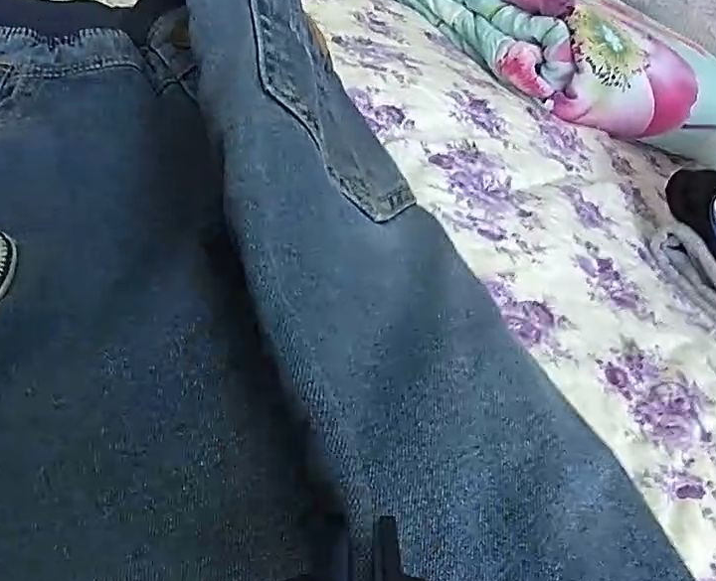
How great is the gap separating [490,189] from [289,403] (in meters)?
0.249

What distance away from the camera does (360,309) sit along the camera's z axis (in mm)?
159

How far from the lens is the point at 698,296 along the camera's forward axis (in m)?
0.382

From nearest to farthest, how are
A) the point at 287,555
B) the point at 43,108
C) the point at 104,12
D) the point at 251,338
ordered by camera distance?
the point at 287,555 < the point at 251,338 < the point at 43,108 < the point at 104,12

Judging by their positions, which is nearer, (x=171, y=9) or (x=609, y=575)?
(x=609, y=575)

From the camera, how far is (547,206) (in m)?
0.361

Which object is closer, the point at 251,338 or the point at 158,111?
the point at 251,338

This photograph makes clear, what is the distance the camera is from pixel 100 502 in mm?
112

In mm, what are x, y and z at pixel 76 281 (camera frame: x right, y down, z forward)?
(-76, -4, 155)

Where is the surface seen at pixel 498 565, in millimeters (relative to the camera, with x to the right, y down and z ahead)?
(31, 59, 122)

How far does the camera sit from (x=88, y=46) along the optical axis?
0.248 metres

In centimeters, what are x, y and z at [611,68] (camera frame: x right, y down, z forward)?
(22.0, -20.3, 48.5)

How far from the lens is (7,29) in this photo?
0.759 feet

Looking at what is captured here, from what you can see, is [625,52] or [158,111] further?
[625,52]

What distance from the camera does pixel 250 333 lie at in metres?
0.156

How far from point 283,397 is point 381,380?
24 millimetres

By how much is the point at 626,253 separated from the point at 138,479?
34.7cm

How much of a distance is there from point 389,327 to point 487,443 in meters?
0.039

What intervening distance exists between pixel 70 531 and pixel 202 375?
50 millimetres

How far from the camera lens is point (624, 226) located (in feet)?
1.354

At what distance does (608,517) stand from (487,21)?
0.547 meters

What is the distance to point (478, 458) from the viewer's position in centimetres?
14.0

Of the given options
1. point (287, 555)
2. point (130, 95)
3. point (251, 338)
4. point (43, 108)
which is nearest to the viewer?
point (287, 555)
